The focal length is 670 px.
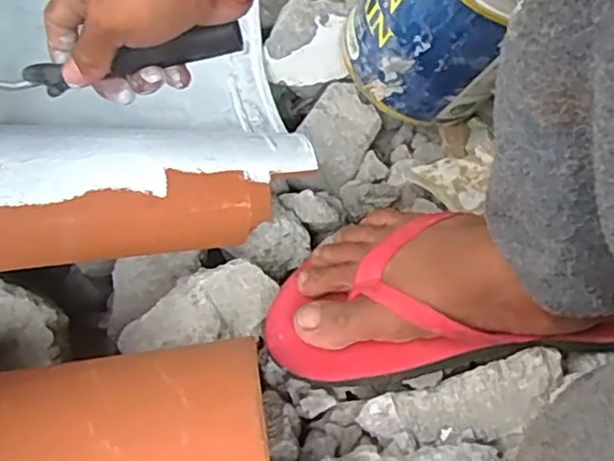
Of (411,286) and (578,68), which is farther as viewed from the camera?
(411,286)

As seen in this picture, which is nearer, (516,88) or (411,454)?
(516,88)

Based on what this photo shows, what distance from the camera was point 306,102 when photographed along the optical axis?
74.4 centimetres

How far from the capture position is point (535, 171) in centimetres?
35.3

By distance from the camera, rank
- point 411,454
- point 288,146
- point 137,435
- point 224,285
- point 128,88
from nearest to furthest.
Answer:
point 137,435 < point 128,88 < point 411,454 < point 224,285 < point 288,146

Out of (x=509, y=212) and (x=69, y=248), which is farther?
(x=69, y=248)

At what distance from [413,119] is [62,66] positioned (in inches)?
14.55

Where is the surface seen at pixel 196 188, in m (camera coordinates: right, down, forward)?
(-0.086, -0.033, 0.518)

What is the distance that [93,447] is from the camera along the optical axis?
369 millimetres

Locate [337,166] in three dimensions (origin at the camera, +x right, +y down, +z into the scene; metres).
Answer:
(0.029, -0.061, 0.641)

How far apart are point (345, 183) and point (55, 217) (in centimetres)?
27.1

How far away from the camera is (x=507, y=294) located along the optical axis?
0.457 metres

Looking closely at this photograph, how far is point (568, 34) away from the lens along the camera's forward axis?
27.3 cm

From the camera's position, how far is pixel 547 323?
0.466 m

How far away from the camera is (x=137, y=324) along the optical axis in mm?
499

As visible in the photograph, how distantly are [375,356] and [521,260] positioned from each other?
0.379 feet

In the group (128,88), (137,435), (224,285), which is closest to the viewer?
(137,435)

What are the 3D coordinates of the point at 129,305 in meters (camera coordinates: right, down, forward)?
(-0.146, 0.061, 0.550)

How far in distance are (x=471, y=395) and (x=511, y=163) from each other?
18.7 centimetres

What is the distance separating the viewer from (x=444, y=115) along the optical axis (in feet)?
2.143

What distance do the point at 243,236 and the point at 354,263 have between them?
0.336 ft

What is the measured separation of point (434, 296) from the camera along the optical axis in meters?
0.456

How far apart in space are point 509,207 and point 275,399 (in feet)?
0.718
